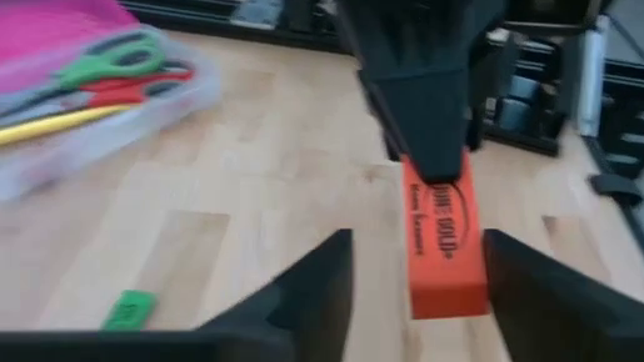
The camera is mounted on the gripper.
What is the green eraser near x=128, y=316's position relative to the fingertips, in the tool frame? A rough figure will do. Tell me briefly. The green eraser near x=128, y=316 is 17 centimetres to the left, 12 centimetres down and 11 centimetres forward.
In this wrist-cam shot, is the yellow pencil near x=48, y=125 on the left or the right side of the fingers? Tell me briefly. The answer is left.
How far must the end effector move forward until its tips are level with the yellow pencil near x=48, y=125? A rough figure will do. Tell me briefly. Approximately 25 centimetres.
